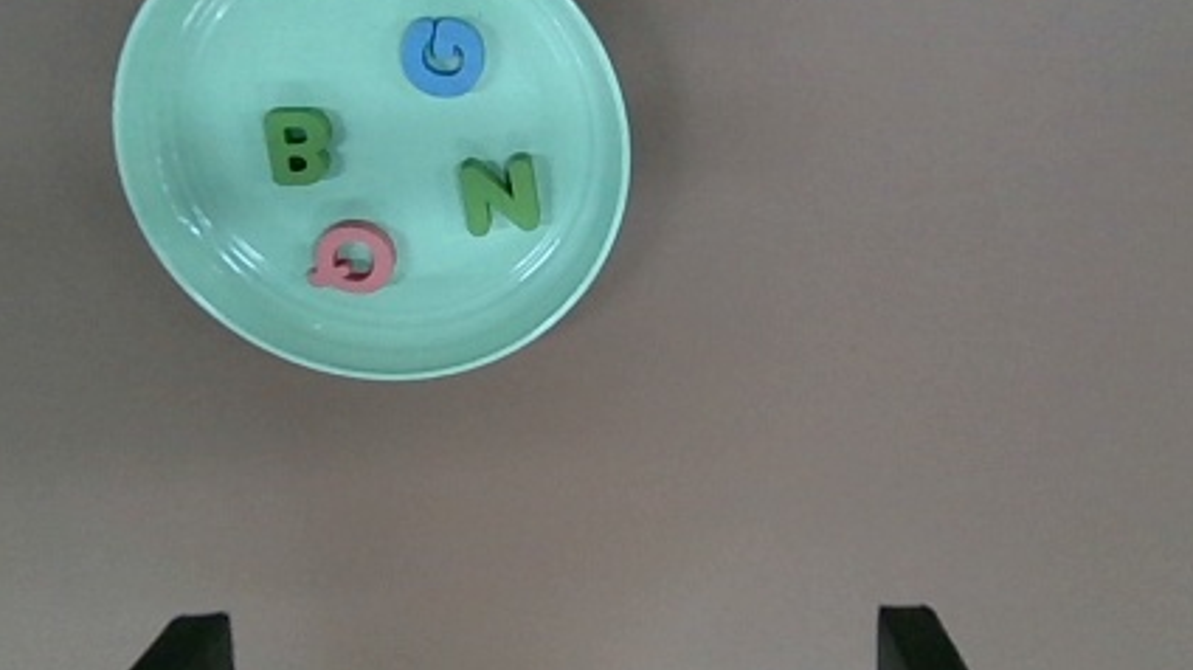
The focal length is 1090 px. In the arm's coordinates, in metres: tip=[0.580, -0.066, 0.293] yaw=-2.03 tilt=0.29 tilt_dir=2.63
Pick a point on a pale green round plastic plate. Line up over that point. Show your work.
Pale green round plastic plate: at (288, 9)
Spot straight below the gripper: (602, 103)
Gap right in the picture ≈ -0.121 m
Gap up in the picture ≈ 0.034 m
Picture right, in the arm's axes = (cos(yaw), sin(yaw)) = (cos(-2.03), sin(-2.03)) = (-0.443, -0.896)
Picture up, in the arm's axes = (-sin(yaw), cos(yaw)) = (0.896, -0.443)
Move = gap right × picture right + gap up × picture up = -0.121 × (-0.443, -0.896) + 0.034 × (0.896, -0.443) = (0.084, 0.093) m
New position = tip + move = (0.580, -0.066) + (0.084, 0.093) = (0.664, 0.027) m
Distance to move = √(0.084² + 0.093²) = 0.125 m
Lined up before the move (within 0.02 m)? 0.125 ≥ 0.02, so no
